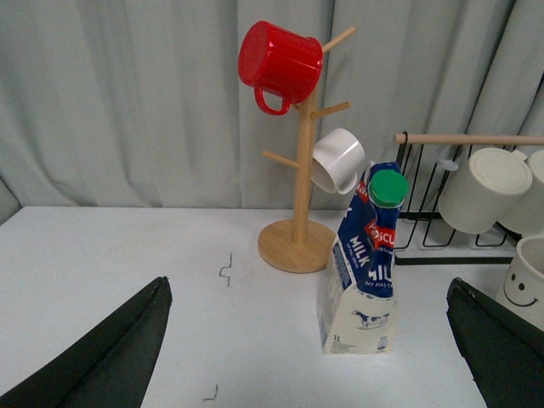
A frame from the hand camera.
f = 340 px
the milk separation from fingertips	22.3cm
